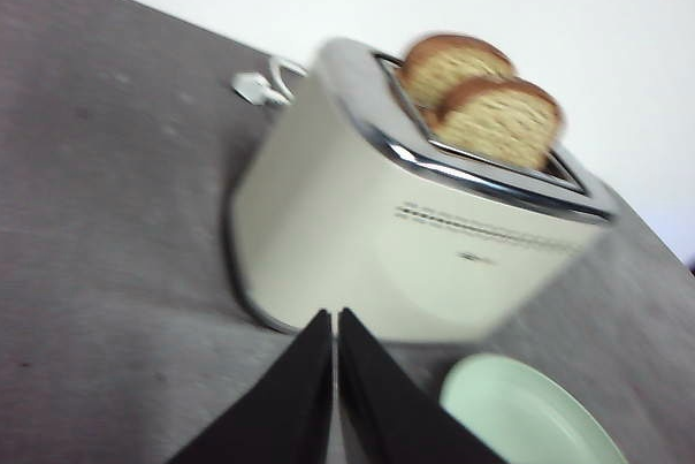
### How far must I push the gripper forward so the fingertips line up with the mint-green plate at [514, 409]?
Around 26.2 centimeters forward.

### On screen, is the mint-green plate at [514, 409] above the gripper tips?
No.

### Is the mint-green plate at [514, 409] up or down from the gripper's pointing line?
It's down in the gripper's frame.

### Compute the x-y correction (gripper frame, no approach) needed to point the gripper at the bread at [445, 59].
The in-plane displacement from the gripper axis to the bread at [445, 59] amounts to 7.7 centimeters right and 3.3 centimeters up.

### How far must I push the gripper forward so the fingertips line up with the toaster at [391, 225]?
Around 18.3 centimeters forward.

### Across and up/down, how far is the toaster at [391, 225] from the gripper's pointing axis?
Move the gripper 3.3 centimeters right and 5.4 centimeters down.

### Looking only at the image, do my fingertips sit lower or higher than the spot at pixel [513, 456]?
In the image, the fingertips appear higher than the spot at pixel [513, 456].

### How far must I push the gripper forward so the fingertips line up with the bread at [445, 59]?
Around 27.6 centimeters forward.

